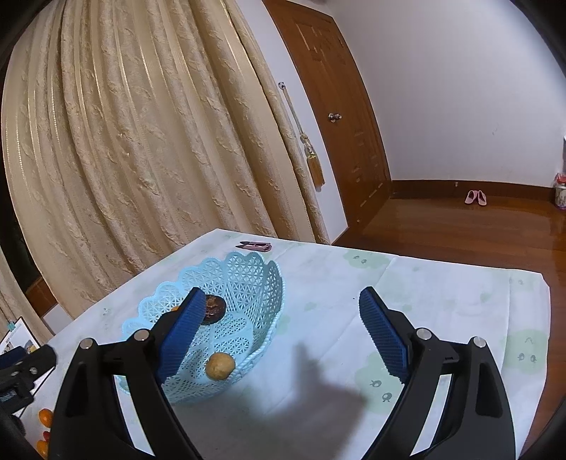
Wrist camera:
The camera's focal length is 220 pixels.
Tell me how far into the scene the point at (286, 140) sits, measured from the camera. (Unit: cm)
Roughly 90.3 cm.

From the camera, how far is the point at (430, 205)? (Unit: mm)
1718 mm from the camera.

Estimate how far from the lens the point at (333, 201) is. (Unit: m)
Around 1.435 m.

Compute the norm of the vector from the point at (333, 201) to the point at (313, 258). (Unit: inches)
Around 47.1 in, point to point.

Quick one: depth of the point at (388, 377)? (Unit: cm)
Close to 11.9 cm.

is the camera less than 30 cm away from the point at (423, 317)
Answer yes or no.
yes

